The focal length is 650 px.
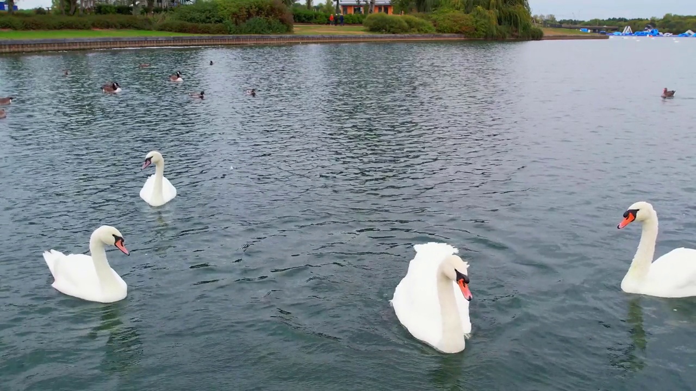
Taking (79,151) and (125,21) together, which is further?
(125,21)

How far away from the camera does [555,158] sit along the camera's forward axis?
771 inches

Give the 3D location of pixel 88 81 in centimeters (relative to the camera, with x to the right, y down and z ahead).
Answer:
(-1515, -666, 3775)

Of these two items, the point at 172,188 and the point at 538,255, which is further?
the point at 172,188

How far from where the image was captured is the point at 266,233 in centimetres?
1326

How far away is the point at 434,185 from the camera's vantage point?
16594 mm

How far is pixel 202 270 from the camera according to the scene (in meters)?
11.5

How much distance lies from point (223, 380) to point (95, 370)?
177 cm

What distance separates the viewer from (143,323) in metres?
9.74

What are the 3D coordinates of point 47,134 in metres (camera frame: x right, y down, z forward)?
(-10.75, -2.17, 23.06)

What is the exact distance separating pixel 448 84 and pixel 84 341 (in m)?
32.3

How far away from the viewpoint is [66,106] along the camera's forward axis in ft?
95.9

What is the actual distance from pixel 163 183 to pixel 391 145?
334 inches

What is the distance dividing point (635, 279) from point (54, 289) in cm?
957

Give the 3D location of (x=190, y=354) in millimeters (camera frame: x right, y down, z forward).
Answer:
(-2185, 2207, 8930)

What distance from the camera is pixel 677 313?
990 centimetres

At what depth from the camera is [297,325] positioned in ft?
31.7

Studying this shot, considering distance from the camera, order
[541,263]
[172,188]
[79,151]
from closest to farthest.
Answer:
1. [541,263]
2. [172,188]
3. [79,151]

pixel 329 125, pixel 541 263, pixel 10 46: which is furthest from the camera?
pixel 10 46

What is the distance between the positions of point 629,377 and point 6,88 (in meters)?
35.0

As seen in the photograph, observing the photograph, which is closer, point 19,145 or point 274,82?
point 19,145

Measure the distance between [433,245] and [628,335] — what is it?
3.10 meters

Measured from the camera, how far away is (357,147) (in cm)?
2100
